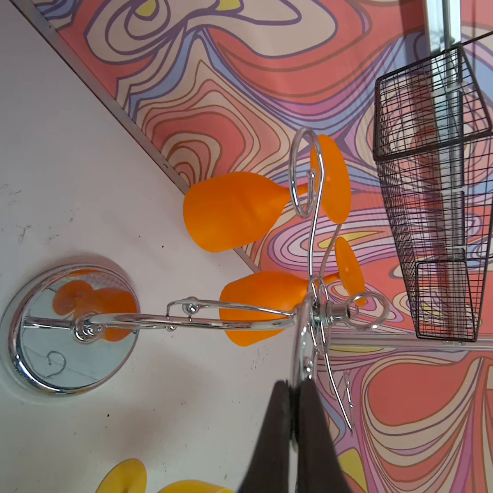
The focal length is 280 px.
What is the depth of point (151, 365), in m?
0.430
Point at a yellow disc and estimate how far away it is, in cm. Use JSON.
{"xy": [126, 478], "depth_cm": 37.5}
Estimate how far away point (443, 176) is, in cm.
40.4
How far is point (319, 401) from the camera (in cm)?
7.8
